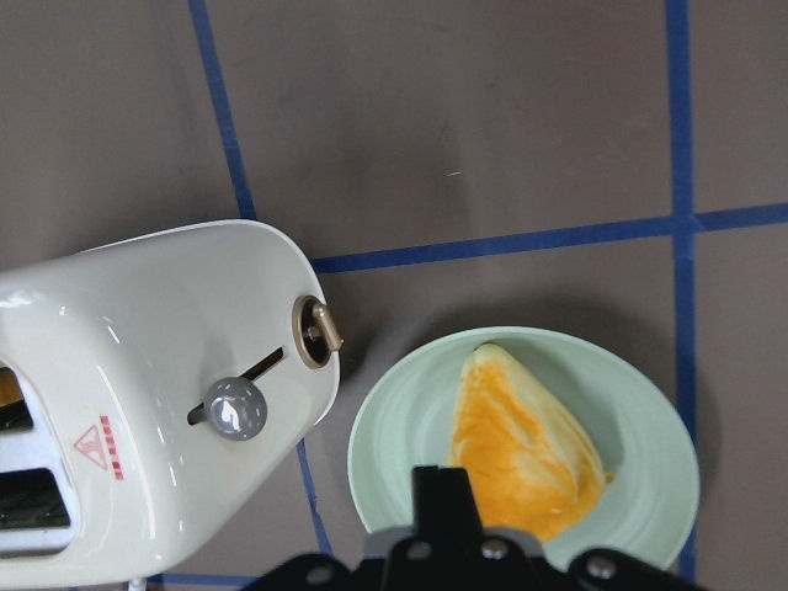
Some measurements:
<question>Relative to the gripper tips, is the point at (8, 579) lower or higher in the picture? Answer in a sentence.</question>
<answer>The point at (8, 579) is lower in the picture.</answer>
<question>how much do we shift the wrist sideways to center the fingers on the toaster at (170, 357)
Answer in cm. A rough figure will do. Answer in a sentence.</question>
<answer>It comes to 9 cm left.</answer>
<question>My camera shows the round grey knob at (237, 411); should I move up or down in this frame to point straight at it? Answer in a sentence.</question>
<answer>The answer is up.</answer>
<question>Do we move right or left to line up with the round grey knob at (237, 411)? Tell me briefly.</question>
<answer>Left.</answer>
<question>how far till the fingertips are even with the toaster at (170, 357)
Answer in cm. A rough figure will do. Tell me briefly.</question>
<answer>5 cm or so.</answer>
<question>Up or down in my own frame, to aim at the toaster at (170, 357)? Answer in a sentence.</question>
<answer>The gripper should go up.</answer>
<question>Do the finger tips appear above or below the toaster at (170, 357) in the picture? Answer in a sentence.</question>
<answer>In the picture, the finger tips are below the toaster at (170, 357).</answer>
